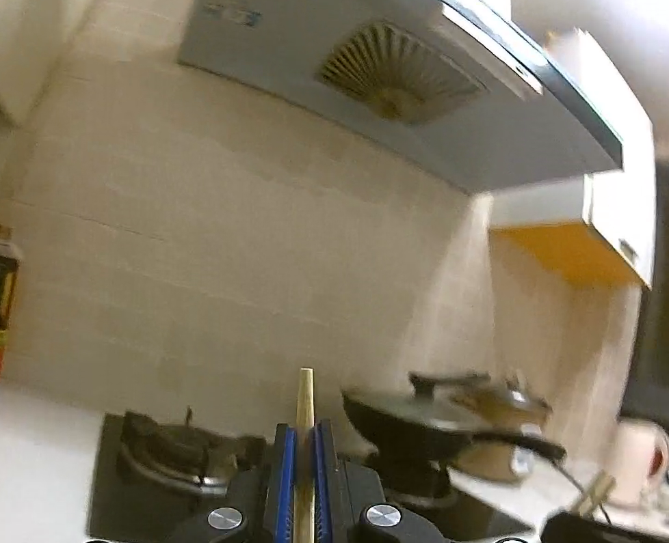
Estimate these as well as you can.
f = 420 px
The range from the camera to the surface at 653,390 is 1267 millimetres.
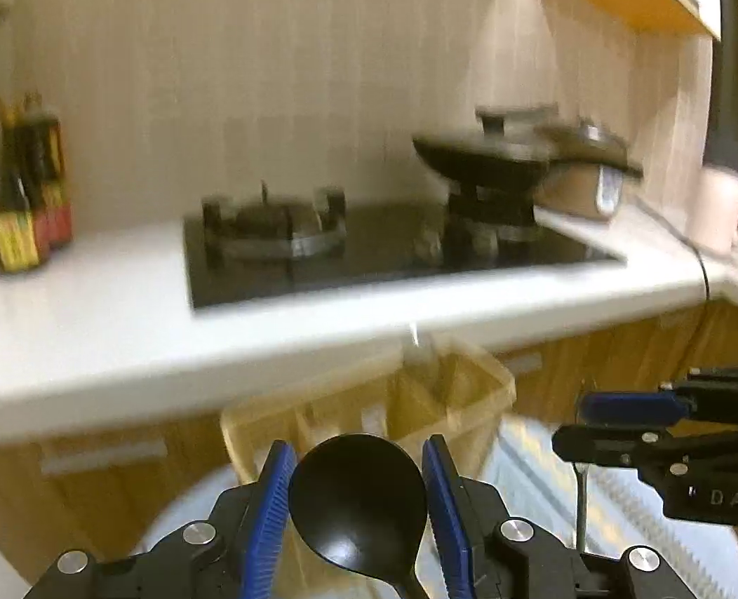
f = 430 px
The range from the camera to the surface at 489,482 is 370 millimetres.
